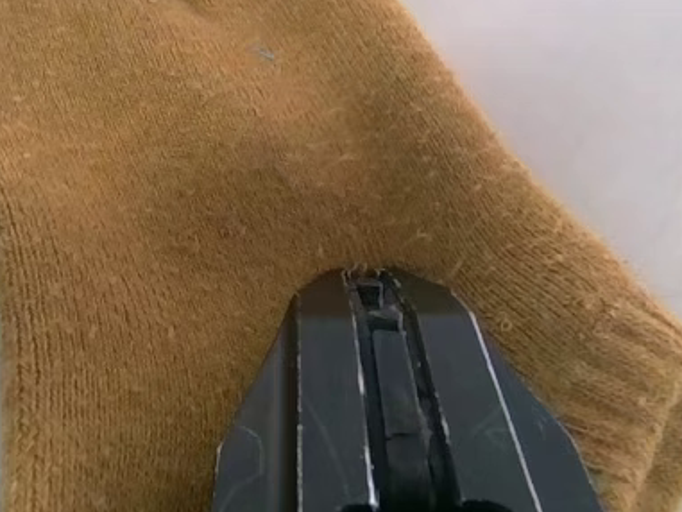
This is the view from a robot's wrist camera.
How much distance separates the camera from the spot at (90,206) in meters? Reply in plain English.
0.091 m or so.

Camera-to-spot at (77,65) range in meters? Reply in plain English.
It's 0.103 m away.

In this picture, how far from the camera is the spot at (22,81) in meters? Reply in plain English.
Depth: 0.099 m.

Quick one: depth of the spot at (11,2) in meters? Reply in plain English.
Around 0.105 m.

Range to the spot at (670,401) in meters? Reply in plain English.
Roughly 0.086 m.

